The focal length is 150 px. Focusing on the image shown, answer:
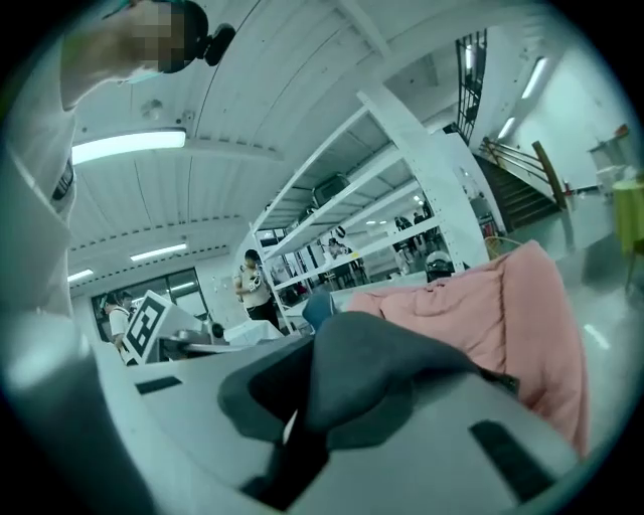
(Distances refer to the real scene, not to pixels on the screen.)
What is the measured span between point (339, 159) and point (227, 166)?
169.2 centimetres

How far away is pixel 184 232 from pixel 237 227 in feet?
4.194

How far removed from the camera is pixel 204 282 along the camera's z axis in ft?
12.330

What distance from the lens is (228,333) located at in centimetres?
123.6

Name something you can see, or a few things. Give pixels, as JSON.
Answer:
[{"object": "chair", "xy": [503, 312]}]

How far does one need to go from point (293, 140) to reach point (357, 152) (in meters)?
1.191

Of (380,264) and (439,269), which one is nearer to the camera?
(439,269)

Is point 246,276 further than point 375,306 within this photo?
Yes

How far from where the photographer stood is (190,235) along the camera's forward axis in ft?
9.358

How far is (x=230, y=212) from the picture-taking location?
290.4cm

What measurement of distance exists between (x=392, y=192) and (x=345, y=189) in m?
0.603

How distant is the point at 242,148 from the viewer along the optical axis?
1.522 m

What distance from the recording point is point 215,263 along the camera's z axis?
413.1 centimetres

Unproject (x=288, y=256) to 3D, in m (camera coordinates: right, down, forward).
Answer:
(-1.460, -0.091, 6.180)

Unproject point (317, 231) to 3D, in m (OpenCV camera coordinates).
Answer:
(-0.070, -0.314, 1.721)

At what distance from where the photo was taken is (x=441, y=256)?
1229 millimetres

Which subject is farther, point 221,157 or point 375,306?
point 221,157

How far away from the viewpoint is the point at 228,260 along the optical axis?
14.552 feet
